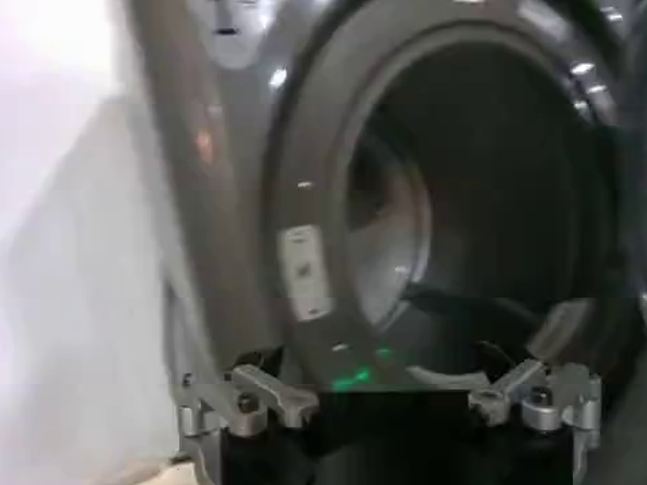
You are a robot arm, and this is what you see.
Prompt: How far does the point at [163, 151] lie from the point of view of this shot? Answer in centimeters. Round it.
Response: Roughly 43 cm

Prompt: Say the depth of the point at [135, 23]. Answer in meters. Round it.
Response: Roughly 0.42 m

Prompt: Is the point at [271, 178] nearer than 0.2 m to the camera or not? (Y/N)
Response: N

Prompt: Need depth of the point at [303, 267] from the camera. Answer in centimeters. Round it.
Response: Roughly 43 cm

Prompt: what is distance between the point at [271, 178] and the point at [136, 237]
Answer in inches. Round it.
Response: Roughly 33 in

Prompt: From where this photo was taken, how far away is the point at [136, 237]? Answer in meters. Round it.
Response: Roughly 1.15 m

